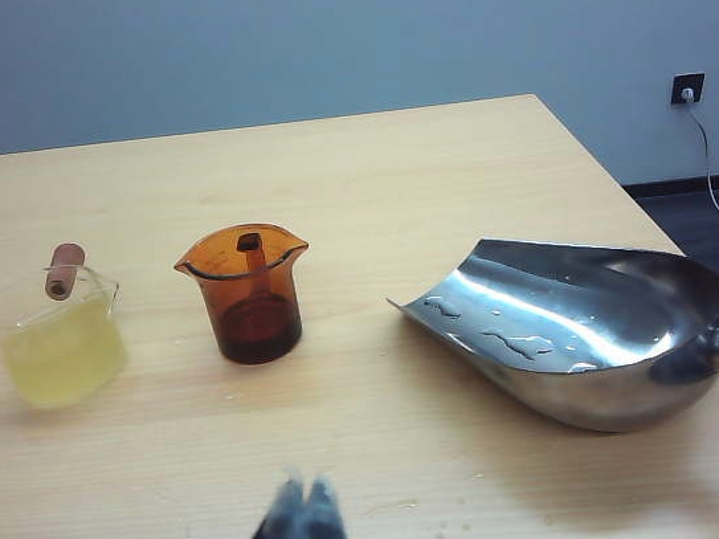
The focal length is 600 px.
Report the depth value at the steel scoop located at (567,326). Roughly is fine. ~31cm.
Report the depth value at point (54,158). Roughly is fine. ~67cm.
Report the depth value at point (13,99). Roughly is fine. ~160cm.
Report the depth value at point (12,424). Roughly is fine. ~32cm.
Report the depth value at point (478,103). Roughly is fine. ~68cm.
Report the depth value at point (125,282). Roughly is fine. ~43cm.
